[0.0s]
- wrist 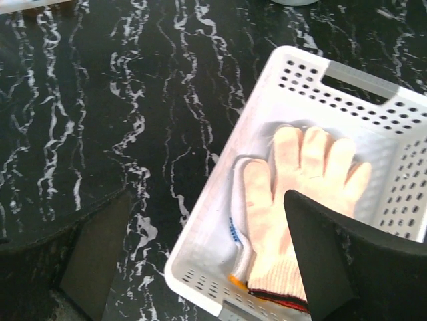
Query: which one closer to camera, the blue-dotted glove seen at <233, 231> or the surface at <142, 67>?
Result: The blue-dotted glove seen at <233, 231> is closest.
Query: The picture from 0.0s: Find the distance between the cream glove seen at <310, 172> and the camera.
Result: About 31.5 centimeters.
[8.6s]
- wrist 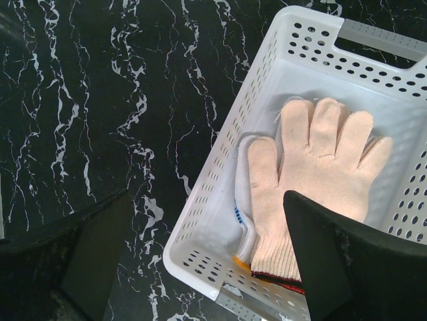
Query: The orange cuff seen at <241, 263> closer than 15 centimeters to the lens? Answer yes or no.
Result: No
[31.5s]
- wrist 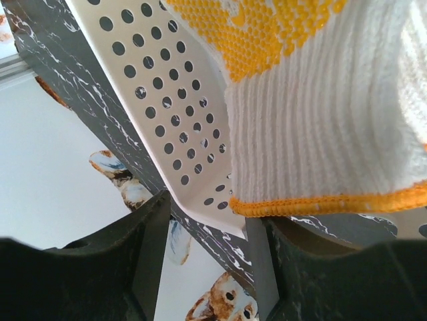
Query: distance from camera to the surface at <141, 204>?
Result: Approximately 54.5 centimeters.
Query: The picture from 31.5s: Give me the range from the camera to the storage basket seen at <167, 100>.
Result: Roughly 19.0 centimeters from the viewpoint.
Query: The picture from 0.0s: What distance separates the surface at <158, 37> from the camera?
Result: Roughly 42.3 centimeters from the viewpoint.
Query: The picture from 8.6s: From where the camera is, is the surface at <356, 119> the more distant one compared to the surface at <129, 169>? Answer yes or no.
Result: No
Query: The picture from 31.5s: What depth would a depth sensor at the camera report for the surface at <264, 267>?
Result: I'd estimate 9.0 centimeters.
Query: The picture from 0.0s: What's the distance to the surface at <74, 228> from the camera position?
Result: Approximately 8.9 centimeters.
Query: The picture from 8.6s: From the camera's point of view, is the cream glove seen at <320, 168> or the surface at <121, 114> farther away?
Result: The more distant is the surface at <121, 114>.
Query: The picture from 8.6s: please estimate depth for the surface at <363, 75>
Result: Somewhere near 29.9 centimeters.
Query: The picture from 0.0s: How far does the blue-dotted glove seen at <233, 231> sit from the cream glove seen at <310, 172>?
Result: Best guess: 11.7 centimeters.
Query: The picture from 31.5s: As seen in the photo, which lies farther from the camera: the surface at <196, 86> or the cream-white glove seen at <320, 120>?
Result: I think the surface at <196, 86>.
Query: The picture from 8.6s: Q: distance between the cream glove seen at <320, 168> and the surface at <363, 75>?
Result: About 12.2 centimeters, straight-line.
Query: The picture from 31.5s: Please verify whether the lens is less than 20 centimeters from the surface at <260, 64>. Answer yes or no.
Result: Yes
